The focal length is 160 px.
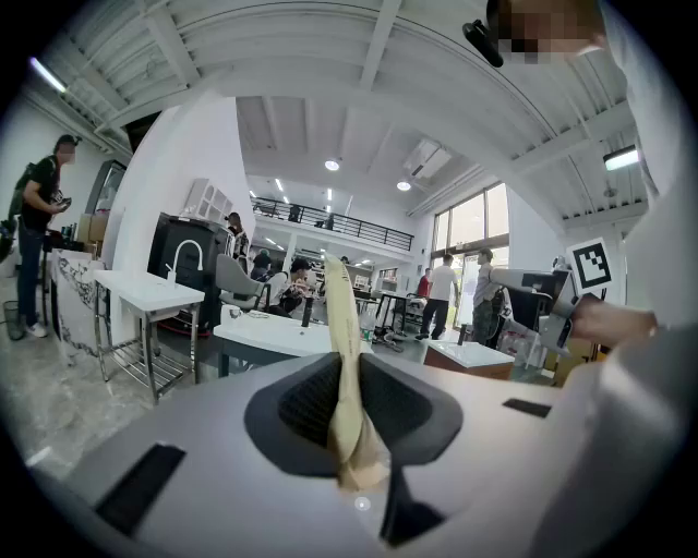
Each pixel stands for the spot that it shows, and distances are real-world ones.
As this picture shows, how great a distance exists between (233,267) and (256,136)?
266.55 inches

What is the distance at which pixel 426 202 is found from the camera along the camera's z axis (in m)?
5.78

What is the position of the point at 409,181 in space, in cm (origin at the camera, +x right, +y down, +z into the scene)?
(233.7, -372.4, 571.5)

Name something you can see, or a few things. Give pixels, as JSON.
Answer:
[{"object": "flat wooden strip", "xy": [339, 328]}]

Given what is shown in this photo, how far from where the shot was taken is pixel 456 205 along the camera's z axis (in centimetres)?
523.1

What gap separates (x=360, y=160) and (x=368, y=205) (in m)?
1.89

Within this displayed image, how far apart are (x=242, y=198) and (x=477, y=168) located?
20.449 ft

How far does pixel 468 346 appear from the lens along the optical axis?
111.7cm

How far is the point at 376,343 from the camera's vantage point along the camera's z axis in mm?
2259

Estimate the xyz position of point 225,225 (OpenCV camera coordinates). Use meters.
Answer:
(-2.422, -1.004, 2.688)

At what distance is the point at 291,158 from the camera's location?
5565 millimetres

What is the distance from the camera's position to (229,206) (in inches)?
104.26

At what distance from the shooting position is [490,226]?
12.327ft

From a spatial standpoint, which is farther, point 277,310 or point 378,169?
point 378,169

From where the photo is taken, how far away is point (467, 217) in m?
4.69

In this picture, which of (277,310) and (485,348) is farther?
(277,310)

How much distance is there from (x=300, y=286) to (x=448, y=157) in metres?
5.63

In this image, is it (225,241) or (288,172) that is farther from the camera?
(288,172)
